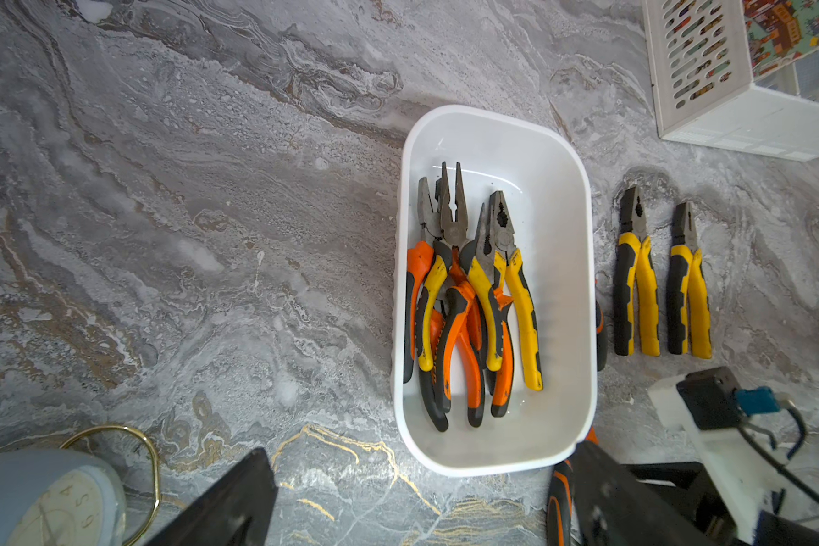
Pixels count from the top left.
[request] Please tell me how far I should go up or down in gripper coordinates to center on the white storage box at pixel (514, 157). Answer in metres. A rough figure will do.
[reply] 0.06 metres up
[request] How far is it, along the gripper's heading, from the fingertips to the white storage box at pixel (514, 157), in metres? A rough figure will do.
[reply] 0.23 metres
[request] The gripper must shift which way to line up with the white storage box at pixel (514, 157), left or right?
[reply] right
